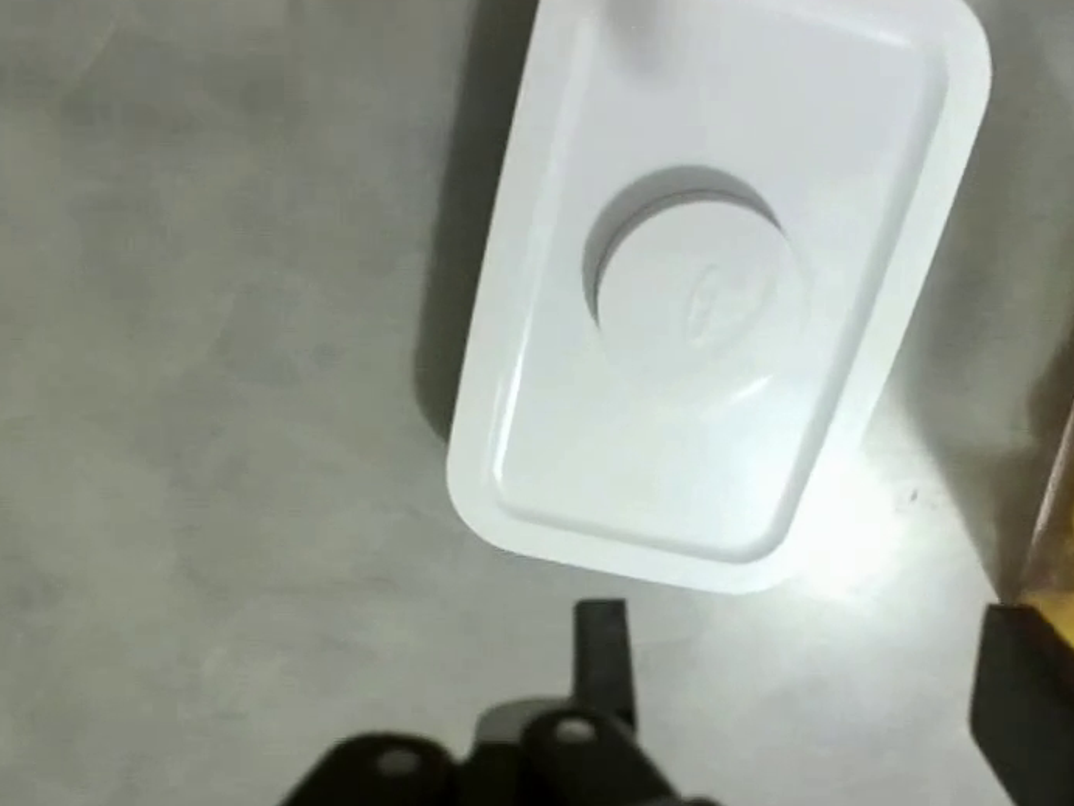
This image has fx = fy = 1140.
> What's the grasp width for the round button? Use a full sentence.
For the round button, the width is 6 centimeters.
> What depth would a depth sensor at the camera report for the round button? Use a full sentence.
The camera depth at the round button is 31 centimeters.
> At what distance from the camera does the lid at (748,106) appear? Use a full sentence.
The camera's distance to the lid at (748,106) comes out to 29 centimeters.
